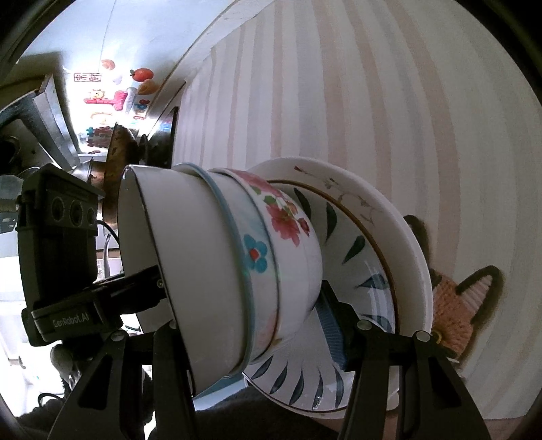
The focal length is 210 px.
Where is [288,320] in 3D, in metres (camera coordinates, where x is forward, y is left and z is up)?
(0.090, -0.008, -0.043)

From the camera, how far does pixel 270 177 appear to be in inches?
5.40

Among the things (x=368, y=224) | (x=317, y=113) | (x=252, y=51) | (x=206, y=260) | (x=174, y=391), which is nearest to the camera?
(x=174, y=391)

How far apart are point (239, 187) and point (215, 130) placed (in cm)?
20.4

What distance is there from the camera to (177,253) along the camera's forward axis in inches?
2.53

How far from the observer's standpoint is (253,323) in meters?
0.078

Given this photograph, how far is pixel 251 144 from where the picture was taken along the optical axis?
199mm

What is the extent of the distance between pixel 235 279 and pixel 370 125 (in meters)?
0.123

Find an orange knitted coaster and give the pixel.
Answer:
[454,315]

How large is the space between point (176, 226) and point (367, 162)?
0.115m

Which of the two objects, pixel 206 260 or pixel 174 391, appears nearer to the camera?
pixel 174 391

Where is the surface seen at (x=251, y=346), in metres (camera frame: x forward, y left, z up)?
(0.082, 0.009, -0.052)

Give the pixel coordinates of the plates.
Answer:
(383, 257)

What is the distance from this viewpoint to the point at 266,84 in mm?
180

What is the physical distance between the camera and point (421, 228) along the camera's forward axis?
0.097 m

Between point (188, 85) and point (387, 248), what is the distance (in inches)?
18.66

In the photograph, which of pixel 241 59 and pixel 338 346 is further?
pixel 241 59

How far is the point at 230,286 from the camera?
0.242 feet

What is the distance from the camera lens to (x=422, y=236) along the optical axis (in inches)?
3.79
